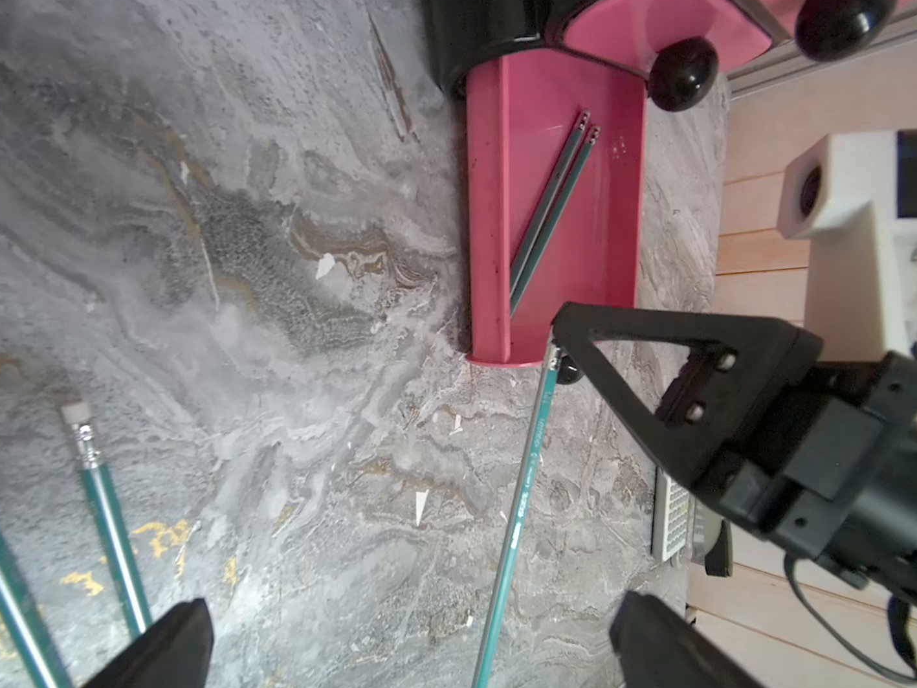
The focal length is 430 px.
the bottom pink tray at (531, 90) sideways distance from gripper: Right: 7.0 centimeters
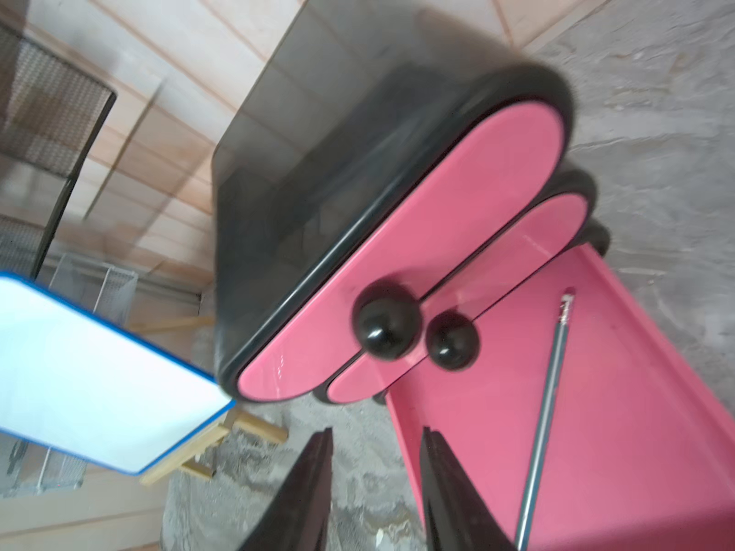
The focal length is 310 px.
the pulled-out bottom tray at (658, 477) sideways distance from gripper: Right: 14.9 centimeters
